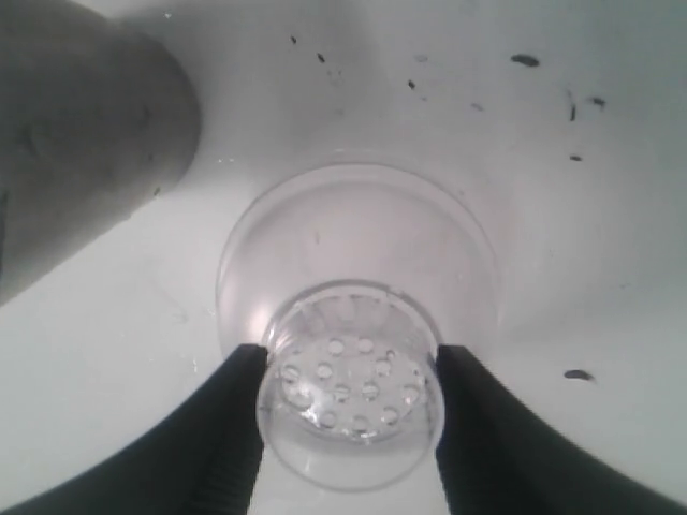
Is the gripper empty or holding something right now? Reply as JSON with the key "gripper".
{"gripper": "holding something"}
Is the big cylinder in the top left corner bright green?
No, it's grey.
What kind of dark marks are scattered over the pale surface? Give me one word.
specks
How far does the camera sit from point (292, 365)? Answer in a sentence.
In camera coordinates, point (292, 365) has a depth of 100 millimeters.
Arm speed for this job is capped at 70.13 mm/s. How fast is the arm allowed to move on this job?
At most 70.13 mm/s
